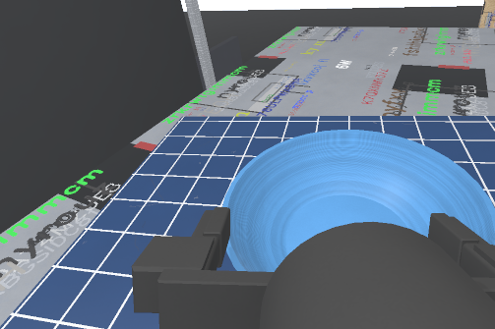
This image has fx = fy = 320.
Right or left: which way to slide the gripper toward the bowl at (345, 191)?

right

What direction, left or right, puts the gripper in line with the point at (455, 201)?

right

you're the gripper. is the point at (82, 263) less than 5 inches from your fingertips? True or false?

false

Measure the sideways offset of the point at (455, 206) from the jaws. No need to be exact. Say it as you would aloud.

right: three inches

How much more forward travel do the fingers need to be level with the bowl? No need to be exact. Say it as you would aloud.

three inches

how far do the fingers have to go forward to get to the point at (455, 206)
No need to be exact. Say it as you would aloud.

one inch

